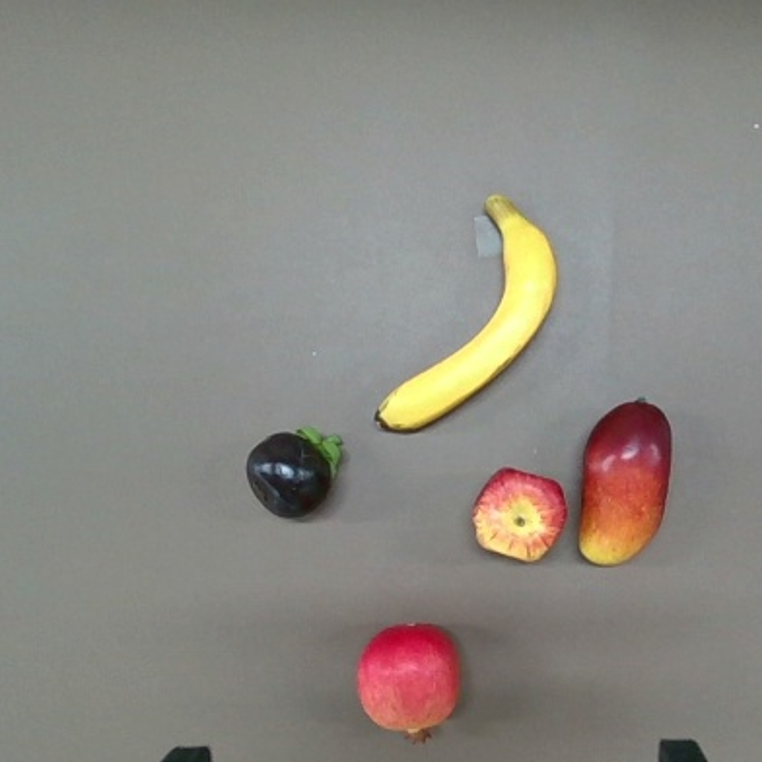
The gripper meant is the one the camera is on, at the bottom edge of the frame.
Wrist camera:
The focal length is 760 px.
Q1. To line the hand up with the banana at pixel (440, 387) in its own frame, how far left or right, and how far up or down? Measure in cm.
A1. 2.5 centimetres to the left, then 9.1 centimetres up

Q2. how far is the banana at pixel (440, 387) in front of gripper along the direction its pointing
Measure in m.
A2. 0.387 metres

